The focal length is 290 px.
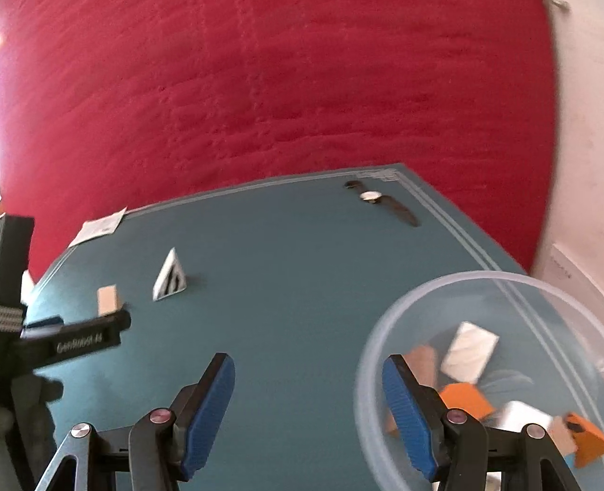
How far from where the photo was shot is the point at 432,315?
212 millimetres

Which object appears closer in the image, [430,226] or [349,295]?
[349,295]

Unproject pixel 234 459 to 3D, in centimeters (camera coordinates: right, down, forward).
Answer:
(-4.5, 13.6, 14.8)

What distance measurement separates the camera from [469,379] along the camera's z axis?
0.167 meters

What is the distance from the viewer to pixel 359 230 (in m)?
0.372

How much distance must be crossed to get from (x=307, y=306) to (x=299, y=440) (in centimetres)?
12.9

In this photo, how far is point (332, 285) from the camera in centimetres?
28.8

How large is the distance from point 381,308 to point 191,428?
21.3cm

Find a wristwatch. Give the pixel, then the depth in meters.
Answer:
(380, 199), 0.431 meters

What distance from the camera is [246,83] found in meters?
0.521

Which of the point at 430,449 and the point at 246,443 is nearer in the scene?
the point at 430,449

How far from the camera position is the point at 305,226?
399 millimetres

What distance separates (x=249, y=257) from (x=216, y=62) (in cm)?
43.1

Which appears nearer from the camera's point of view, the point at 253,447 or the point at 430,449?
the point at 430,449

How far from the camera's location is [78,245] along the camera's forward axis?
19.90 inches

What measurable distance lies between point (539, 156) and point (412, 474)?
0.830 meters

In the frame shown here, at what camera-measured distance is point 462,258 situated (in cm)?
29.6

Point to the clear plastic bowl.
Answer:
(499, 279)

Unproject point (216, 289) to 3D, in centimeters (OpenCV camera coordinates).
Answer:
(-9.4, 4.7, 30.6)
